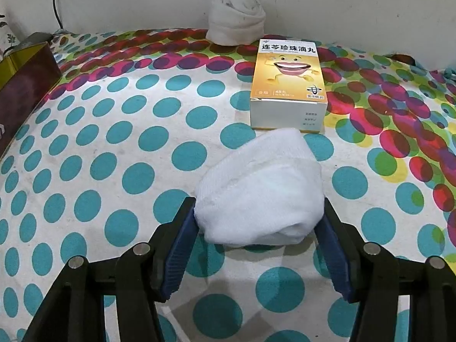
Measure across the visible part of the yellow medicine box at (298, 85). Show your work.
Actual size ≈ 5.0 cm
Opposite edges: (251, 83), (324, 87)
Apparent size = √((324 − 251)² + (87 − 83)²) = 73 px
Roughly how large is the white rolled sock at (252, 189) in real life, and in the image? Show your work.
Actual size ≈ 5.8 cm
Opposite edges: (195, 196), (323, 182)
Apparent size = √((323 − 195)² + (196 − 182)²) = 129 px
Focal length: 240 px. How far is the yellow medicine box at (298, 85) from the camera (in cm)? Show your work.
Distance = focal length × actual size ÷ apparent size = 240 × 5.0 ÷ 73 = 16.4 cm
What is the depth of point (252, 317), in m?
0.091
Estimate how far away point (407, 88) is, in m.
0.210
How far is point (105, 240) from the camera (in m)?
0.112
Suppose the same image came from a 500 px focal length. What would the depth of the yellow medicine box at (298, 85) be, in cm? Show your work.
Distance = focal length × actual size ÷ apparent size = 500 × 5.0 ÷ 73 = 34.2 cm
